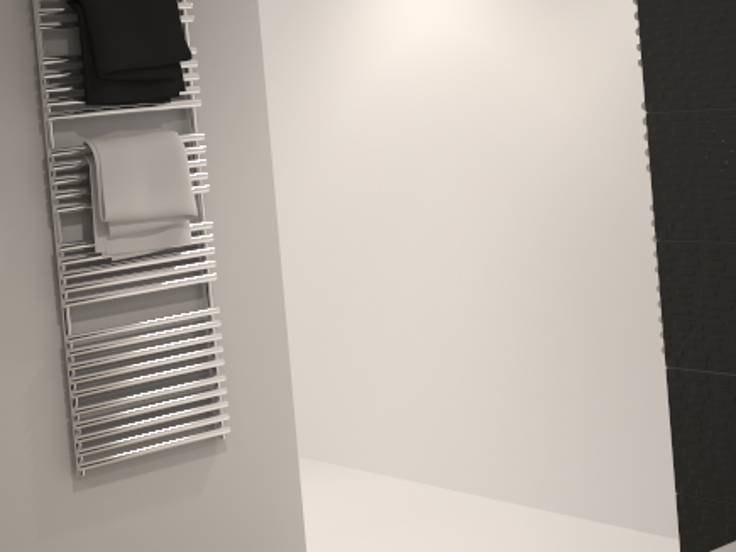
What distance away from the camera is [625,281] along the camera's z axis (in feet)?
16.3

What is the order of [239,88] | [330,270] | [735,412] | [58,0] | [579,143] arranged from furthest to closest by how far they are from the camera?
[330,270]
[579,143]
[239,88]
[58,0]
[735,412]

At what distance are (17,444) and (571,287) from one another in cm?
218

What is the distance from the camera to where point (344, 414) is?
6.10m

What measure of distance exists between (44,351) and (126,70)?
2.38 feet

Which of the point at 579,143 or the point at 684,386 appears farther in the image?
the point at 579,143

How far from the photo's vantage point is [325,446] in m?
6.22

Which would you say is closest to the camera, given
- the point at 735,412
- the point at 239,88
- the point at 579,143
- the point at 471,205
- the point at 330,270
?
the point at 735,412

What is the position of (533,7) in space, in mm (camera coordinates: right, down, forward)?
(553, -899, 5067)

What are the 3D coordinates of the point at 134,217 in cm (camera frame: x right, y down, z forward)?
(-58, -14, 371)

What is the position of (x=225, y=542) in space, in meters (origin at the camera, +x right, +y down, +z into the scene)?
(-0.38, 0.71, 4.08)

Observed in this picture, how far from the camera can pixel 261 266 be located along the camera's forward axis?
13.6 ft

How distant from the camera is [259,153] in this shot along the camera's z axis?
4.11 m

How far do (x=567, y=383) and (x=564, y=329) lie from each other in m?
0.18

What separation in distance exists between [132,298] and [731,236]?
58.8 inches

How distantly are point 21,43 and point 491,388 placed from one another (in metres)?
2.48

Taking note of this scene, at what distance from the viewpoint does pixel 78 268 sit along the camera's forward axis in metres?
3.69

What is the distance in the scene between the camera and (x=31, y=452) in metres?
3.66

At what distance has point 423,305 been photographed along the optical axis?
18.6ft

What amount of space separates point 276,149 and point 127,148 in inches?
97.0

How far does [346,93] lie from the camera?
581cm

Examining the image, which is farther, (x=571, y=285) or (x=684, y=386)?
(x=571, y=285)

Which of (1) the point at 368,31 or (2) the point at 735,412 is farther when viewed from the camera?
(1) the point at 368,31
